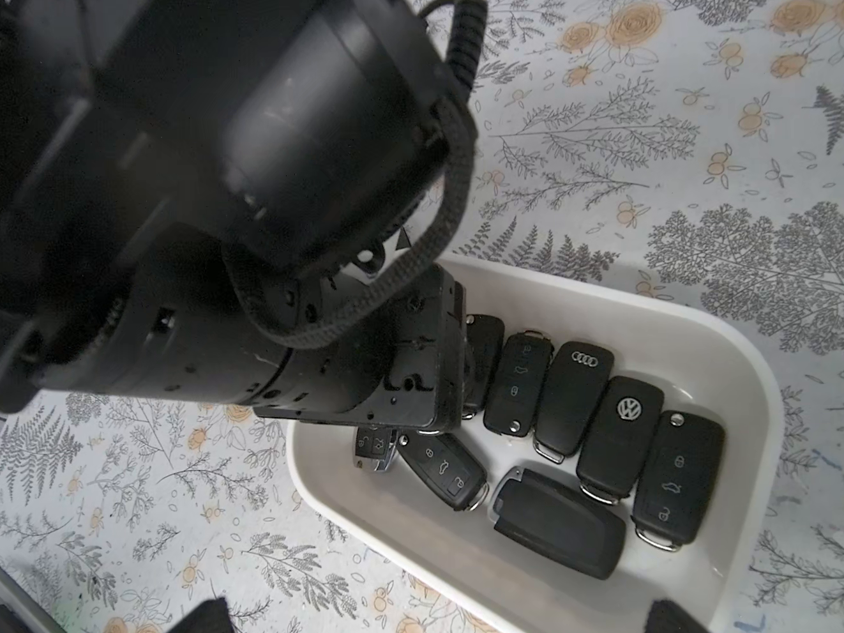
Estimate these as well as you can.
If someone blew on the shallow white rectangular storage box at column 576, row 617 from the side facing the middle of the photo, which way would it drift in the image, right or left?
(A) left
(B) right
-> (B)
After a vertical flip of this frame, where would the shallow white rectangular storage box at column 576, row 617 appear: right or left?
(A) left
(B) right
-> (B)
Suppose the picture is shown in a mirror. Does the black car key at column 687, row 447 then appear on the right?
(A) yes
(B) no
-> (B)
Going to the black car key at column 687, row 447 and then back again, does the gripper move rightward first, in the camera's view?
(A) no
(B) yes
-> (B)
